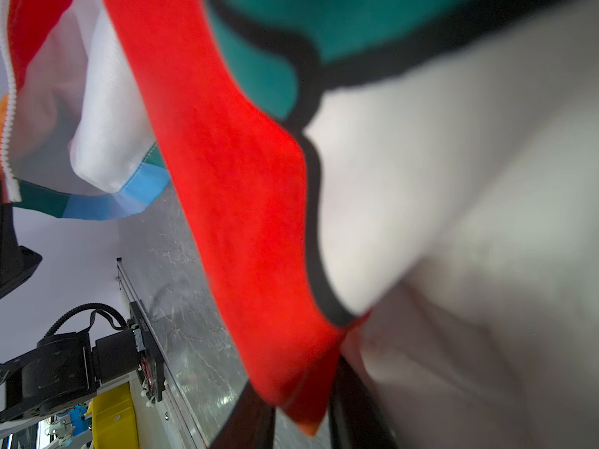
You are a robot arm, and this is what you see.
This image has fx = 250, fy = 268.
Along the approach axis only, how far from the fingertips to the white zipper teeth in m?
0.095 m.

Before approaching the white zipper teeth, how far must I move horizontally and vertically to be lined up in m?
0.175 m left; 0.056 m up.

